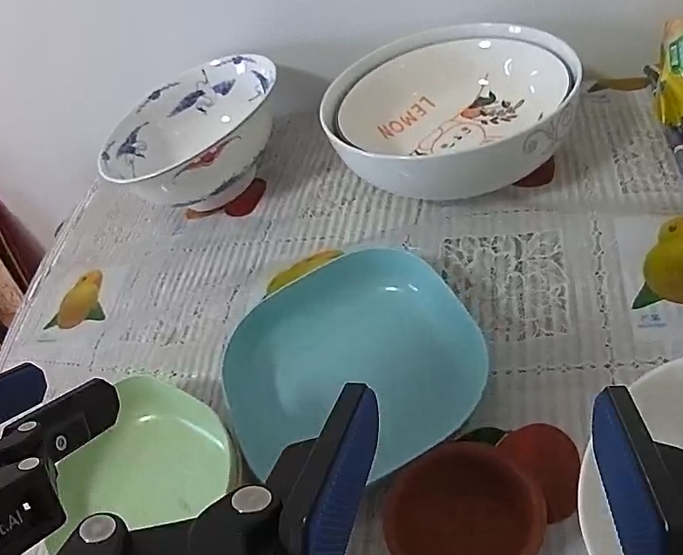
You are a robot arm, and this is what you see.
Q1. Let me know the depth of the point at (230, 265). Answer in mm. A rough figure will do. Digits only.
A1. 416

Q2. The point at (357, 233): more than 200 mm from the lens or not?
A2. Yes.

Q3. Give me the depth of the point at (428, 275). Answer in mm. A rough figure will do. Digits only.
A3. 307

